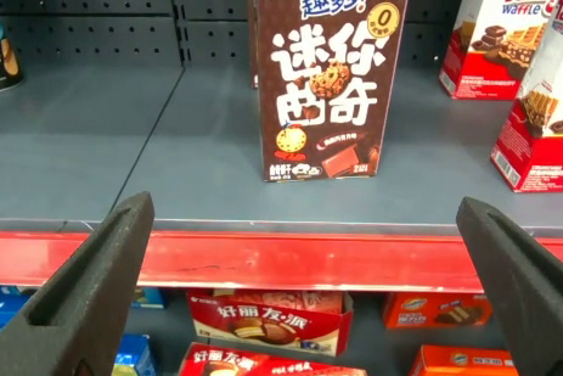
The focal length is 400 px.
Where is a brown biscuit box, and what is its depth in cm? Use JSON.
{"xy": [328, 41], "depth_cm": 24.5}
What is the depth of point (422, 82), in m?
0.438
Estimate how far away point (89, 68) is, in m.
0.460
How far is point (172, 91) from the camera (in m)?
0.419
